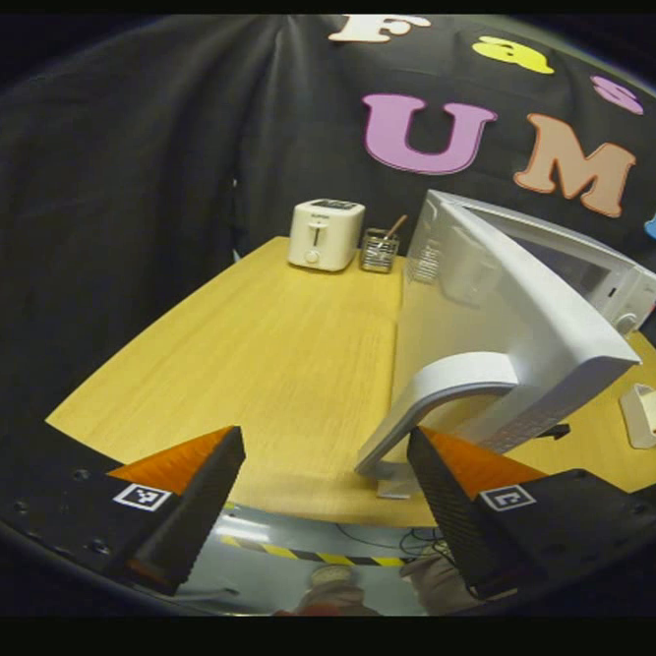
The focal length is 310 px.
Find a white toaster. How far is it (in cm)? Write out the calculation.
Position in the image: (327, 233)
Opposite edges: (290, 228), (358, 241)
Span in pixels = sqrt((358 - 290)**2 + (241 - 228)**2) = 69 px
Physical span ~ 14.4 cm
Distance from the camera = focal length * physical span / span in pixels = 310 * 14.4 / 69 = 64.7 cm
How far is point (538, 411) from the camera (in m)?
0.095
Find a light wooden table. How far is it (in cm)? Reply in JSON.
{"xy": [269, 355], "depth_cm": 39.3}
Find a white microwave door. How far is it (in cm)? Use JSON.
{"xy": [526, 316], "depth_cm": 11.3}
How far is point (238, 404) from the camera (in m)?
0.309
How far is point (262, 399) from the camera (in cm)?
32.3
